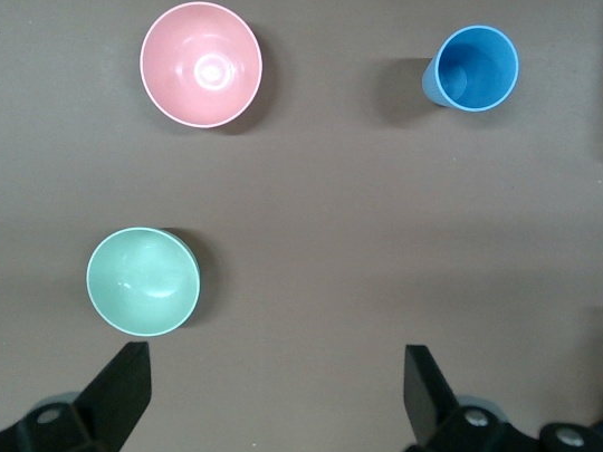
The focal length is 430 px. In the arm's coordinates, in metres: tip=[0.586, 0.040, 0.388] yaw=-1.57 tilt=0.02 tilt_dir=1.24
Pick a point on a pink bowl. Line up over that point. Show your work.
Pink bowl: pixel (201, 60)
Spot straight below the gripper: (303, 210)
Error right in the image ~ -0.118 m
Error up in the image ~ 0.185 m
Image right, in the arm's axes = (cos(yaw), sin(yaw)) = (cos(-1.57), sin(-1.57)) = (0.001, -1.000)
Image up, in the arm's axes = (-sin(yaw), cos(yaw)) = (1.000, 0.001)
Move = error right * image right + error up * image up = -0.118 * (0.001, -1.000) + 0.185 * (1.000, 0.001) = (0.185, 0.118) m
Target = tip + move = (0.586, 0.040) + (0.185, 0.118) = (0.771, 0.158) m
Length of the move = sqrt(0.185**2 + 0.118**2) = 0.219 m
Lined up already (within 0.02 m)? 0.219 >= 0.02, so no
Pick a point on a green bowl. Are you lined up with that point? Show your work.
Green bowl: pixel (142, 272)
Spot straight below the gripper: (303, 210)
Error right in the image ~ -0.211 m
Error up in the image ~ -0.079 m
Image right, in the arm's axes = (cos(yaw), sin(yaw)) = (cos(-1.57), sin(-1.57)) = (0.001, -1.000)
Image up, in the arm's axes = (-sin(yaw), cos(yaw)) = (1.000, 0.001)
Move = error right * image right + error up * image up = -0.211 * (0.001, -1.000) + (-0.079) * (1.000, 0.001) = (-0.079, 0.211) m
Target = tip + move = (0.586, 0.040) + (-0.079, 0.211) = (0.507, 0.251) m
Length of the move = sqrt((-0.079)**2 + 0.211**2) = 0.225 m
Lined up (within 0.02 m)? 0.225 >= 0.02, so no
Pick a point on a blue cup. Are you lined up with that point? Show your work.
Blue cup: pixel (471, 75)
Spot straight below the gripper: (303, 210)
Error right in the image ~ 0.202 m
Error up in the image ~ 0.162 m
Image right, in the arm's axes = (cos(yaw), sin(yaw)) = (cos(-1.57), sin(-1.57)) = (0.001, -1.000)
Image up, in the arm's axes = (-sin(yaw), cos(yaw)) = (1.000, 0.001)
Move = error right * image right + error up * image up = 0.202 * (0.001, -1.000) + 0.162 * (1.000, 0.001) = (0.162, -0.202) m
Target = tip + move = (0.586, 0.040) + (0.162, -0.202) = (0.748, -0.162) m
Length of the move = sqrt(0.162**2 + (-0.202)**2) = 0.259 m
Lined up (within 0.02 m)? 0.259 >= 0.02, so no
